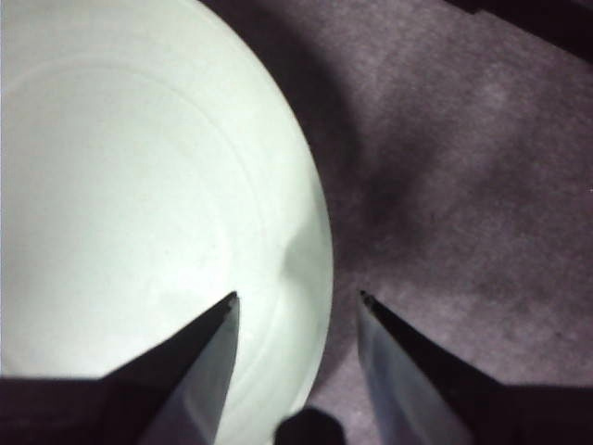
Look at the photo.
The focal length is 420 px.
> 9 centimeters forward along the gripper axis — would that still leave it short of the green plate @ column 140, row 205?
no
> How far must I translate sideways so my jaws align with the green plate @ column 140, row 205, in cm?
6.6 to the left
